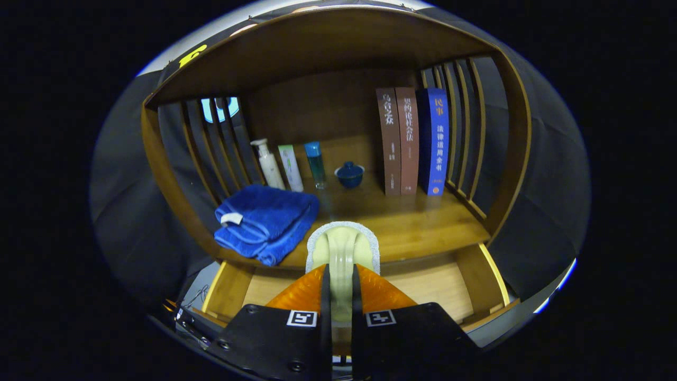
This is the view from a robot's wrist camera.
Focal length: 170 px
The actual distance between the open drawer @ (423, 283) and pixel (243, 112) is close to 68 centimeters.
Checking pixel (274, 185) against the open drawer @ (423, 283), the one with less depth is the open drawer @ (423, 283).
From the lens, pixel (243, 112) is about 40 centimeters away.
Of pixel (260, 177) and pixel (419, 283), the lower depth value goes to pixel (419, 283).
Depth comparison of pixel (409, 109) and pixel (289, 193): the farther is pixel (289, 193).
The z-distance from the camera to pixel (207, 248) is 25 centimeters.
The straight-line distance between pixel (409, 109) and pixel (289, 193) is 30 centimeters.
